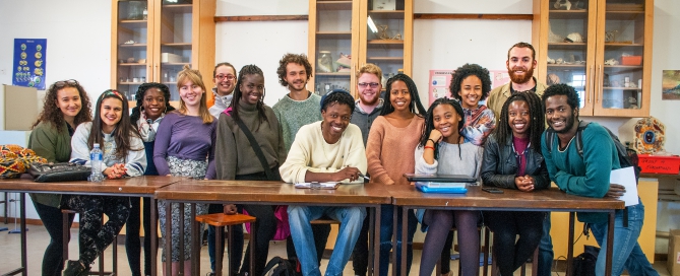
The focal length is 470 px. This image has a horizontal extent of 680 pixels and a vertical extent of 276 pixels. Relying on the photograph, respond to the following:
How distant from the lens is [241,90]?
262cm

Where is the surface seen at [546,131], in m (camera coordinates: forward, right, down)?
(2.27, 1.00, -0.03)

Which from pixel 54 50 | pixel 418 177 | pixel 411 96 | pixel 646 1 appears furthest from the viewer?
pixel 54 50

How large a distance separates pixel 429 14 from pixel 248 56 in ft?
5.82

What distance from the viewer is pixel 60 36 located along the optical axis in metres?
4.91

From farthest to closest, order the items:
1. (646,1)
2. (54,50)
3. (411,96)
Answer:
(54,50) > (646,1) > (411,96)

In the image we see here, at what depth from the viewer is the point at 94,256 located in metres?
2.44

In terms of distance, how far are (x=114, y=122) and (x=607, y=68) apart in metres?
3.79

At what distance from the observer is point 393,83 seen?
2.62 m

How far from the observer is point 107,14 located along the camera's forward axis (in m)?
4.82

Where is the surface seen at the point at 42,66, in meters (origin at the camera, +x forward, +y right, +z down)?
(4.92, -3.12, -0.75)

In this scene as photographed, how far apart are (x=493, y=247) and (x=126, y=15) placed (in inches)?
154

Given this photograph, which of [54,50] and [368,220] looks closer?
[368,220]

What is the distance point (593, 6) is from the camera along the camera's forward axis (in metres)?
3.90

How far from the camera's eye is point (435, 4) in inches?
171

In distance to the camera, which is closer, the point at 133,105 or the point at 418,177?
the point at 418,177

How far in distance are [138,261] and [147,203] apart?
373mm

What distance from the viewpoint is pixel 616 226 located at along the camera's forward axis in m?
2.16

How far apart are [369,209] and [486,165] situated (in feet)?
2.08

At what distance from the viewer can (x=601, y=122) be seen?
4.21 meters

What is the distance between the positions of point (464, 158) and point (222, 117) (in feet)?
4.33

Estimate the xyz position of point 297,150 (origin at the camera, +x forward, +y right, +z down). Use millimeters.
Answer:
(2377, -216, 64)

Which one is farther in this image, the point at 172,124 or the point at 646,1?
the point at 646,1
